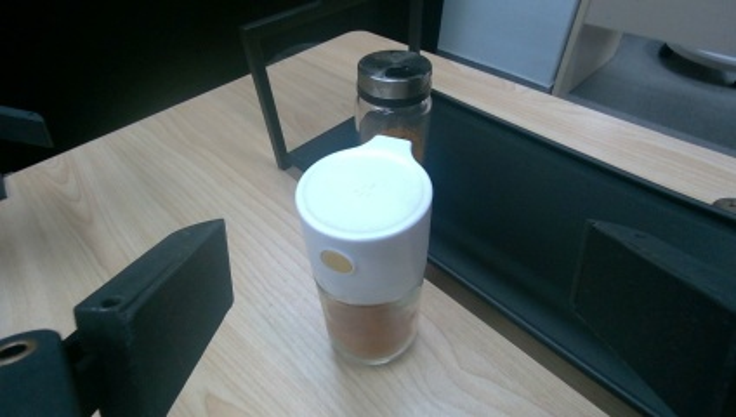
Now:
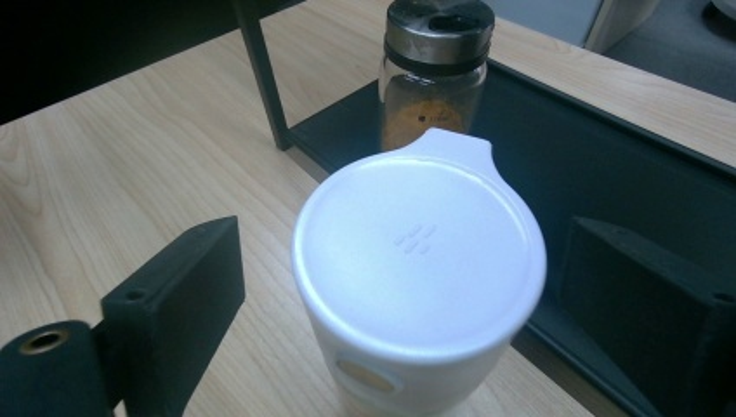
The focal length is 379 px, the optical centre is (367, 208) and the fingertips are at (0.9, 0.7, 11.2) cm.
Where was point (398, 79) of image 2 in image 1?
[371, 112]
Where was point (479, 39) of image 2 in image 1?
[421, 81]
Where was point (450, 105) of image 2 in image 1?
[409, 129]
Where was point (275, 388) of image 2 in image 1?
[280, 336]
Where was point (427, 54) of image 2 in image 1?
[385, 93]
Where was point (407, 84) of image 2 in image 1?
[376, 115]
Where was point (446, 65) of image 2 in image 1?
[400, 99]
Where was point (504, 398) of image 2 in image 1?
[451, 337]
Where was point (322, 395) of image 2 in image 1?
[315, 339]
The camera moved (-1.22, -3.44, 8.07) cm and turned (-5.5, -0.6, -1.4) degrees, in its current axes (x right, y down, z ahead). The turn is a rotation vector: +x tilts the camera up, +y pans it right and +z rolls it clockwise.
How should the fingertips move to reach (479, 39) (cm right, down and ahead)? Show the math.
Match in image 1: (421, 81)
Lens distortion: small
Without the rotation = (421, 81) rotated by (5.5, 0.6, 1.4) degrees = (431, 40)
Disparity in x = 431 − 479 = -48 px
Pixels from centre = 431 − 367 = 64 px
Depth = (focal length × move right − pixels from centre × move ahead) / disparity = (379 × (-1.22) − 64 × 8.07) / (-48) = (-462.38 − 516.48) / (-48) = -978.86 / (-48) = 20.4 cm
Right of the camera = (x − centre x) × depth / focal length = (479 − 367) × 20.4 / 379 = 6.0 cm
Down from the camera = (y − centre y) × depth / focal length = (39 − 208) × 20.4 / 379 = -9.1 cm
Offset = (right, down, depth) − fingertips = (6.0, -9.1, 20.4) − (0.9, 0.7, 11.2) = (5.1, -9.8, 9.2) cm
Is that point where the fingertips would close? no
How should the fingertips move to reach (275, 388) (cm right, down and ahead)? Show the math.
Match in image 1: (280, 336)
Lens distortion: small
Without the rotation = (280, 336) rotated by (5.5, 0.6, 1.4) degrees = (284, 294)
Disparity in y = 294 − 388 = -94 px
Pixels from centre = 294 − 208 = 86 px
Depth = (focal length × move down − pixels from centre × move ahead) / disparity = (379 × (-3.44) − 86 × 8.07) / (-94) = (-1303.76 − 694.02) / (-94) = -1997.78 / (-94) = 21.3 cm
Right of the camera = (x − centre x) × depth / focal length = (275 − 367) × 21.3 / 379 = -5.2 cm
Down from the camera = (y − centre y) × depth / focal length = (388 − 208) × 21.3 / 379 = 10.1 cm
Offset = (right, down, depth) − fingertips = (-5.2, 10.1, 21.3) − (0.9, 0.7, 11.2) = (-6.1, 9.4, 10.1) cm
Is that point where the fingertips would close? no
